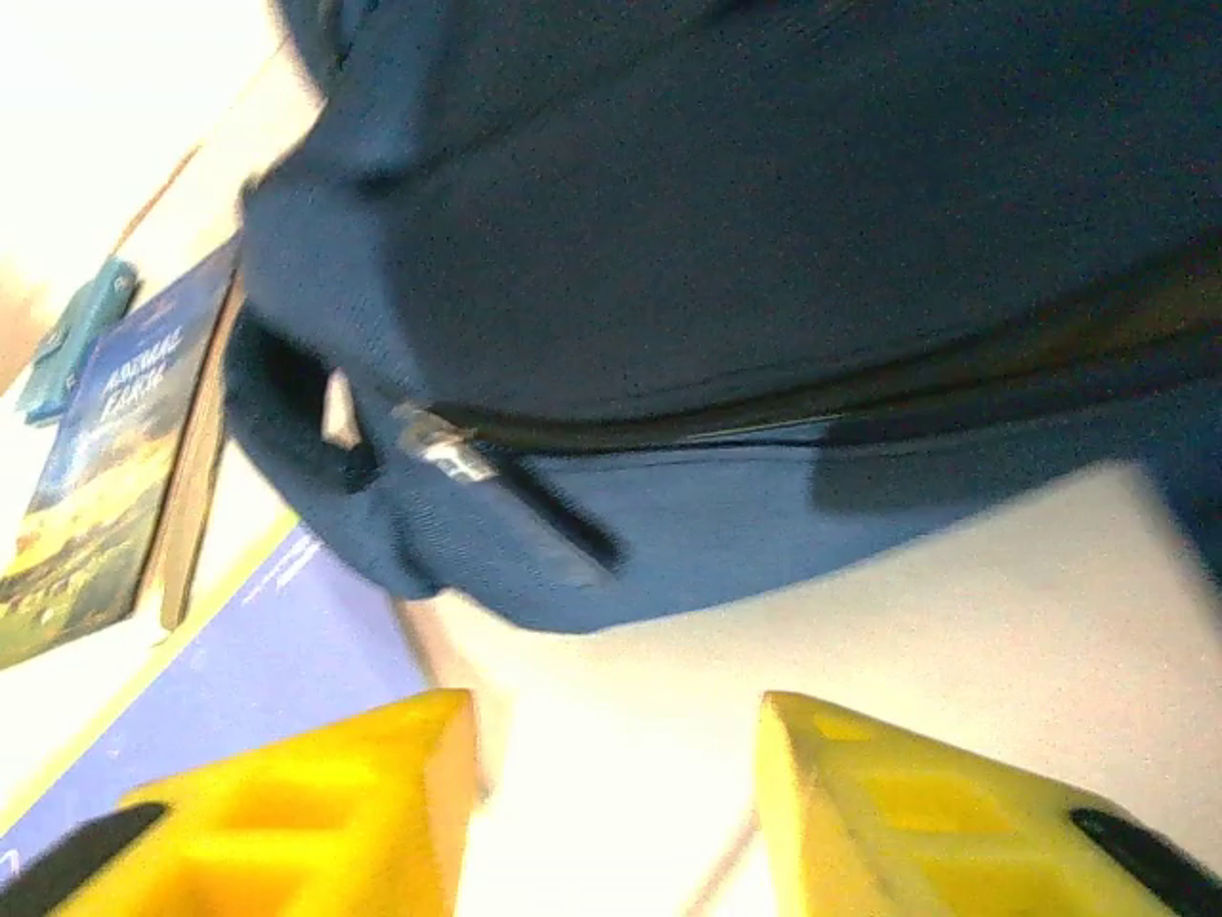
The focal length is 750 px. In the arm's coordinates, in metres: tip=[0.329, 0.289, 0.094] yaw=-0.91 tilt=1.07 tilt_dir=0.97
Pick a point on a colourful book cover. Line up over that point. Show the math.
Colourful book cover: pixel (69, 581)
Going straight down, the gripper lands at: (803, 791)
Offset right in the image ≈ -0.317 m
Offset up in the image ≈ 0.099 m
Image right, in the arm's axes = (cos(yaw), sin(yaw)) = (cos(-0.91), sin(-0.91)) = (0.614, -0.790)
Image up, in the arm's axes = (-sin(yaw), cos(yaw)) = (0.790, 0.614)
Move = offset right · image right + offset up · image up = -0.317 · (0.614, -0.790) + 0.099 · (0.790, 0.614) = (-0.116, 0.311) m
New position = tip + move = (0.329, 0.289) + (-0.116, 0.311) = (0.213, 0.600) m
Distance to move = √((-0.116)² + 0.311²) = 0.332 m
Lined up already (within 0.02 m)? 0.332 ≥ 0.02, so no
